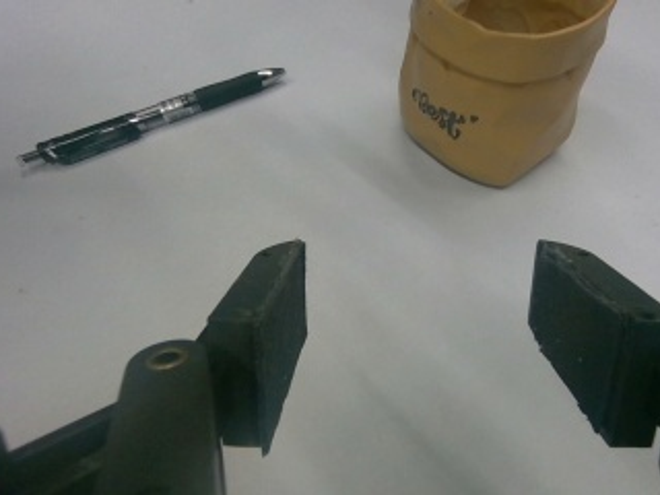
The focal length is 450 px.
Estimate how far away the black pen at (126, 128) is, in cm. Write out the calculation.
Real size ≈ 14.5 cm
Edge pixels: (21, 165), (281, 76)
Size in pixels = sqrt((281 - 21)^2 + (165 - 76)^2) = 275 px
Depth = focal length * real size / size in pixels = 450 * 14.5 / 275 = 23.7 cm
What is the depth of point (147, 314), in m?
0.182
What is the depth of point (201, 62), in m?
0.289
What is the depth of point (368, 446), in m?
0.148
